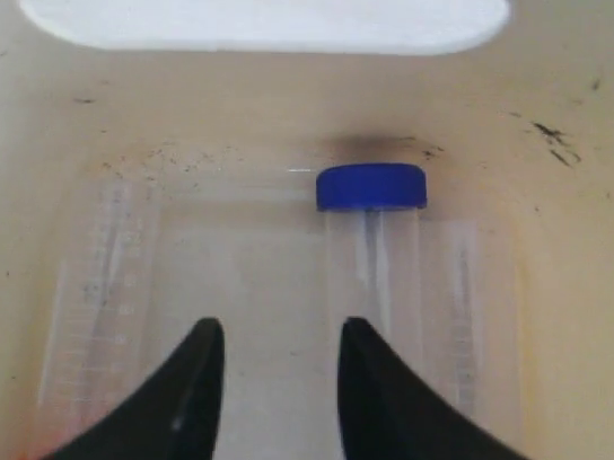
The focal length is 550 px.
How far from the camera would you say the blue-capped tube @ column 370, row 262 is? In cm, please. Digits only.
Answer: 19.2
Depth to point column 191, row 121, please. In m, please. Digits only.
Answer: 0.156
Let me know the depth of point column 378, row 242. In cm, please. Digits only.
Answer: 19.2
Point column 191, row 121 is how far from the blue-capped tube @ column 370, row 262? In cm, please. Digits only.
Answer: 7.8
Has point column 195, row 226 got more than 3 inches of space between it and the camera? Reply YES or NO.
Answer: YES.
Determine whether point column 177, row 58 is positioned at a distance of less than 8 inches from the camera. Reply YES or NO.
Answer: YES.
